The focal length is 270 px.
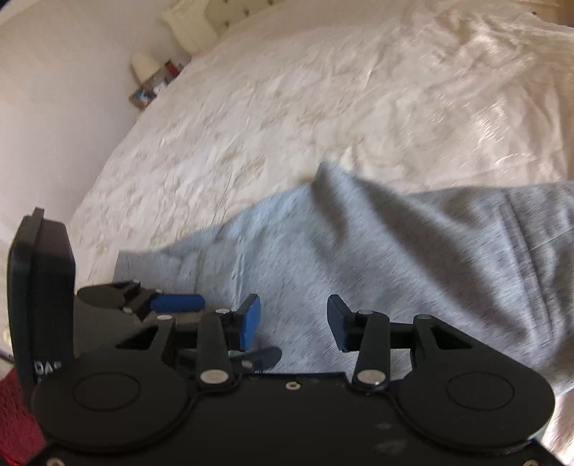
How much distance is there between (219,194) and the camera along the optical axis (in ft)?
1.111

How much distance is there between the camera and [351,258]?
0.196m

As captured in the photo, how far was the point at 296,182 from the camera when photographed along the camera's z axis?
277 millimetres

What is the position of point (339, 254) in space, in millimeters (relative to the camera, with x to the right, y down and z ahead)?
(36, 10, 203)

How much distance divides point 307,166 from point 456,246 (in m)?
0.179

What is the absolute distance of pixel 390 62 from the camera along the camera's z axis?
13.05 inches

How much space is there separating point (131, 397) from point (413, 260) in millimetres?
177

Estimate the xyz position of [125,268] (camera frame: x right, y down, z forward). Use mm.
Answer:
(-263, 44, 359)

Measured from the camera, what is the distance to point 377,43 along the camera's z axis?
15.90 inches

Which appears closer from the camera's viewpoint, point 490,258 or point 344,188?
point 490,258

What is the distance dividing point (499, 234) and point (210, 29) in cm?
178.6

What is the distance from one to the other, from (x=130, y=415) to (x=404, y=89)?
0.375m

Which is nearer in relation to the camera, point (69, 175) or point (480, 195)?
point (480, 195)

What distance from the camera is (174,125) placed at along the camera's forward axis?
67.0 centimetres

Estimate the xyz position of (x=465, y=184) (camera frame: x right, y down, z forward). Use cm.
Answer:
(13.6, -4.5, 17.6)

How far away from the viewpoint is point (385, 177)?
0.731ft

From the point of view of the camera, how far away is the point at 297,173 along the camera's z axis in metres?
0.284

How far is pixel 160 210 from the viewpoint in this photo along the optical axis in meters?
0.407

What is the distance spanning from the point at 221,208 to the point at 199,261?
0.077m

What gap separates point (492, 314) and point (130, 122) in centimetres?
207.5

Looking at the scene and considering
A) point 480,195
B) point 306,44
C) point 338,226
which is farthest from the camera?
point 306,44

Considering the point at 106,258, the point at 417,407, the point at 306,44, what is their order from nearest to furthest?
the point at 417,407 → the point at 106,258 → the point at 306,44

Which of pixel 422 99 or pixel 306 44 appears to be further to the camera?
pixel 306 44
